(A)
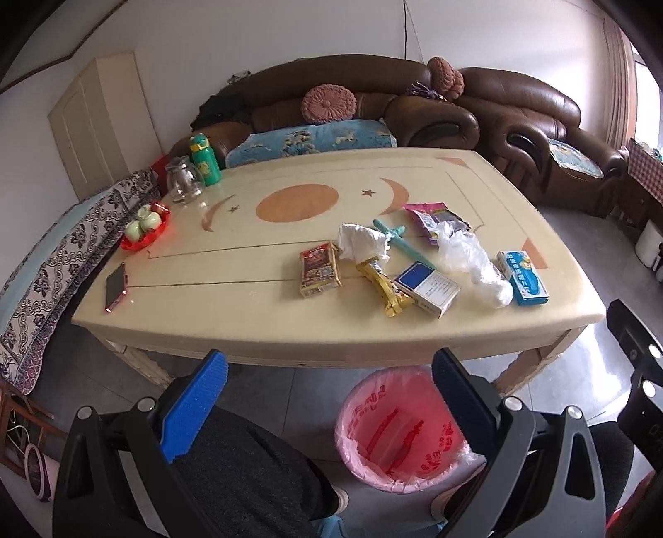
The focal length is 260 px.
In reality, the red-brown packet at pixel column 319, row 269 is sixty millimetres wide.
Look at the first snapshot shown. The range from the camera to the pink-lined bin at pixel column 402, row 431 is five hundred ninety millimetres.
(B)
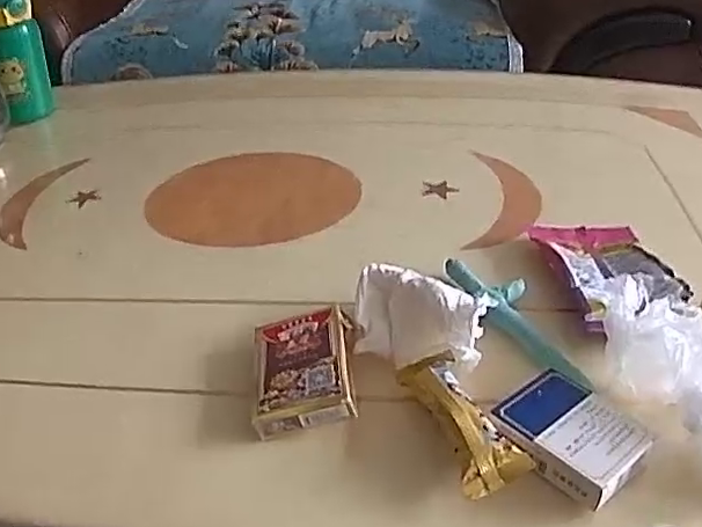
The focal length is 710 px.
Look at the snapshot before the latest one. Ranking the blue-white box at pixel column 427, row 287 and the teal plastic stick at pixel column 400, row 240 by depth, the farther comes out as the teal plastic stick.
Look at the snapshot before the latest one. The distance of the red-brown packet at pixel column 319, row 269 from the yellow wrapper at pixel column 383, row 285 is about one hundred three millimetres.
